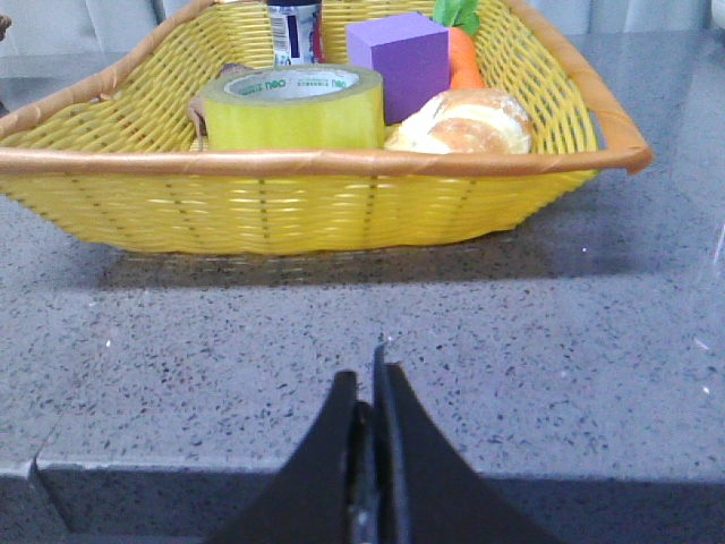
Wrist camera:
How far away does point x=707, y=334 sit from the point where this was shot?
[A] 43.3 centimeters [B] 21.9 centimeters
B

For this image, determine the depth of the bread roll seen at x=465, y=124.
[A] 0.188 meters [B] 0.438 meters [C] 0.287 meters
C

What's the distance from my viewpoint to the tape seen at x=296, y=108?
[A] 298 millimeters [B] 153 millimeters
A

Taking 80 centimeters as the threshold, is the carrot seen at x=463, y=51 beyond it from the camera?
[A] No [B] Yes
A

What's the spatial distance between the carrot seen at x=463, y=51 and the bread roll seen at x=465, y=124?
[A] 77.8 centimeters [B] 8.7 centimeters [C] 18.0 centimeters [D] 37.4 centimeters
C

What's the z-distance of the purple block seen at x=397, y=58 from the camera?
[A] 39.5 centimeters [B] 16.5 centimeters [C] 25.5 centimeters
A

